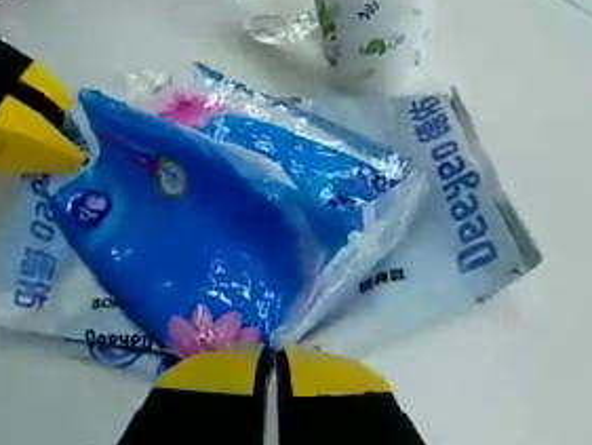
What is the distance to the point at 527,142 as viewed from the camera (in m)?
0.20

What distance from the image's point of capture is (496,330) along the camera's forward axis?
0.15 m

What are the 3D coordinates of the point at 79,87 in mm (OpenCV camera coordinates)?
(-143, -86, 259)

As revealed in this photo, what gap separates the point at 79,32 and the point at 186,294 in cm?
27.4

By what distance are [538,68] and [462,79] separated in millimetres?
57

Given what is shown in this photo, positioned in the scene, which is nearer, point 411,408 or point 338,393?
point 338,393

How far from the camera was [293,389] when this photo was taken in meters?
0.09

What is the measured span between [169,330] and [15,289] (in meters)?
0.08

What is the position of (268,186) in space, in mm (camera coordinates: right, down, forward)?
(-9, -11, 142)

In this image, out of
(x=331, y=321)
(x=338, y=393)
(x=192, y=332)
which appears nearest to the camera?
(x=338, y=393)

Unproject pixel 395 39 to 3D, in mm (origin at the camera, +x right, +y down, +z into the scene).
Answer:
(48, -85, 193)

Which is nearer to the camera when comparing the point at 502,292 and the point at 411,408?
the point at 411,408

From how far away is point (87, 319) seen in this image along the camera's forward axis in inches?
6.28

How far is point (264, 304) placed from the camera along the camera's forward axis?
13.7 centimetres

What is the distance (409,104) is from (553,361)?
13.3 centimetres

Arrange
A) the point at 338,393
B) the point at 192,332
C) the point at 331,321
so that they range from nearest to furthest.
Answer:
the point at 338,393, the point at 192,332, the point at 331,321

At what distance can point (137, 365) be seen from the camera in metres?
0.15

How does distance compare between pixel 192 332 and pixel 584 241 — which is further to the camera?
pixel 584 241

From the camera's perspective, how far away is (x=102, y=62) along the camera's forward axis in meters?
0.27

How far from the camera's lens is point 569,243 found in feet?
0.56

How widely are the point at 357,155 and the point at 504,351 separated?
3.73 inches

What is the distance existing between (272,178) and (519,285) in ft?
0.35

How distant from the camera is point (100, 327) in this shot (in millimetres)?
157
